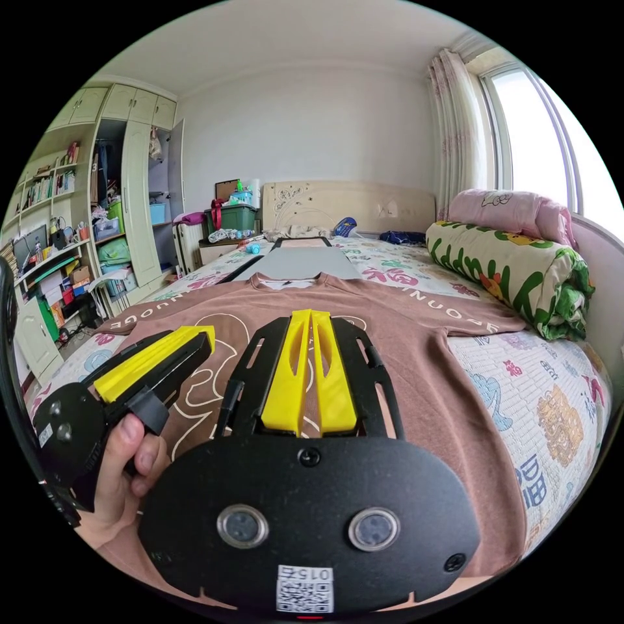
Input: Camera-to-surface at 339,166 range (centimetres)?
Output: approx. 196.9 cm
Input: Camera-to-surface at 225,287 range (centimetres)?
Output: approx. 60.5 cm
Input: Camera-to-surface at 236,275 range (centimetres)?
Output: approx. 78.9 cm
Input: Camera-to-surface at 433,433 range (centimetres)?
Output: approx. 18.4 cm
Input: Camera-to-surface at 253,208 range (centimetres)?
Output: approx. 211.3 cm
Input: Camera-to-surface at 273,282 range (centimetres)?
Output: approx. 65.4 cm
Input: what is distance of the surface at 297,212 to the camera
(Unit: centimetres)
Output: approx. 220.2 cm
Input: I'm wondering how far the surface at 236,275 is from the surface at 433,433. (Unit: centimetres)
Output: approx. 86.9 cm
